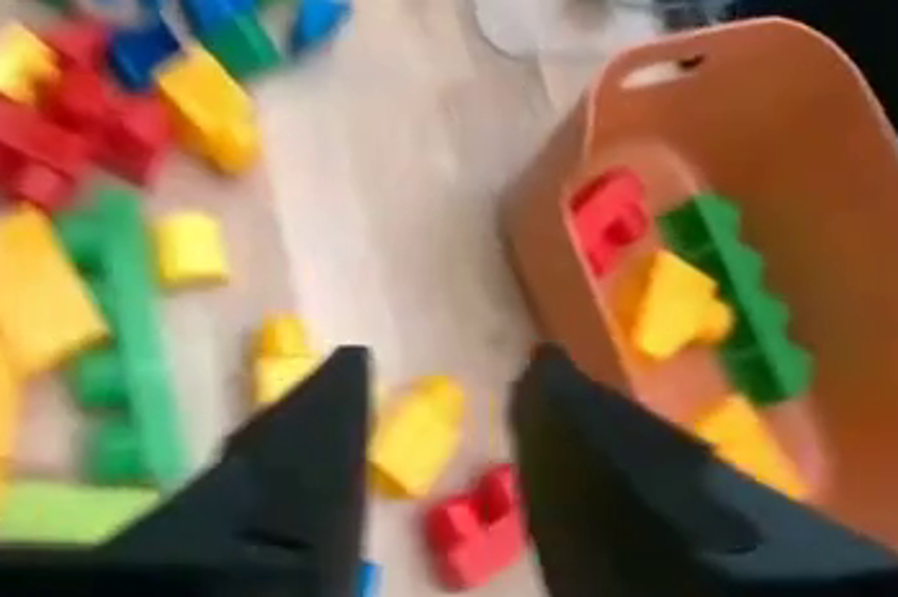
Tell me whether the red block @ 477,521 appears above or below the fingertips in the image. below
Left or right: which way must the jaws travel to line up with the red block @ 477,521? right
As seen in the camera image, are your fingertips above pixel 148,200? no
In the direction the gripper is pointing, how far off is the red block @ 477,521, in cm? 22.5 cm
